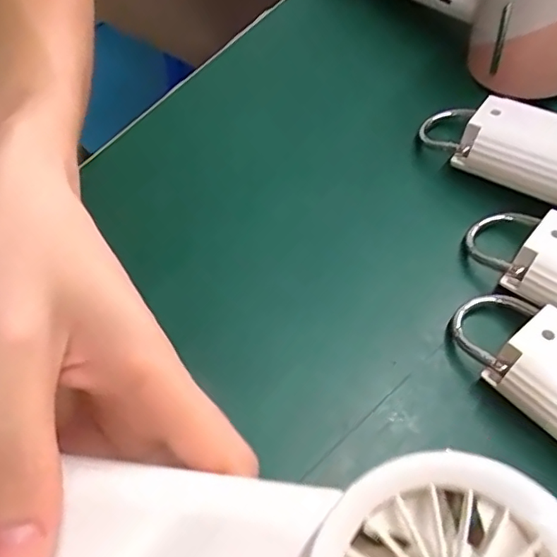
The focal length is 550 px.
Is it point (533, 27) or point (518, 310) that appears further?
point (533, 27)

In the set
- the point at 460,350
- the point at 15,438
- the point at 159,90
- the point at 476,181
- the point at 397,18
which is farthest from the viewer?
the point at 159,90

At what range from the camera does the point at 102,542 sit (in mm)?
148

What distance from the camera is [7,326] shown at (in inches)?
5.59

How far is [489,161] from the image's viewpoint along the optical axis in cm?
24.6

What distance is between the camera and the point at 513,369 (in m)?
0.194

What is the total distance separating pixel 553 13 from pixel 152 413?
0.811 ft

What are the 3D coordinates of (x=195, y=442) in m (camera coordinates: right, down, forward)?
(-0.025, 0.049, 0.166)

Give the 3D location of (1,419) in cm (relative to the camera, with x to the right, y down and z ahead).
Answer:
(-7.1, 3.6, 14.0)

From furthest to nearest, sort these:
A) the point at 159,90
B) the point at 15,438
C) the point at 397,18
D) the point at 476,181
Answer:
the point at 159,90, the point at 397,18, the point at 476,181, the point at 15,438

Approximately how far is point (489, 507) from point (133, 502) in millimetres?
92

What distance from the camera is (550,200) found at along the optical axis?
0.788 feet

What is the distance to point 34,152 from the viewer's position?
18.6 centimetres

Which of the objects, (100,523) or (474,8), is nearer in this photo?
(100,523)

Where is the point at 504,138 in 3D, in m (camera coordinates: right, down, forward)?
(0.097, -0.060, 0.237)

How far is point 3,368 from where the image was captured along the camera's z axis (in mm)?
141

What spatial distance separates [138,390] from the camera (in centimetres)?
15.8

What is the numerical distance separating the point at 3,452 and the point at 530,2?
27.9 cm

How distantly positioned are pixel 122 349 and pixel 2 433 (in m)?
0.036

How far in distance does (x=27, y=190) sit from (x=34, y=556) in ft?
0.348

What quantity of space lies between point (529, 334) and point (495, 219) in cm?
6.8

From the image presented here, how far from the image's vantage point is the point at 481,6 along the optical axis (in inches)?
10.62

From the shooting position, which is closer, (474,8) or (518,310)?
(518,310)
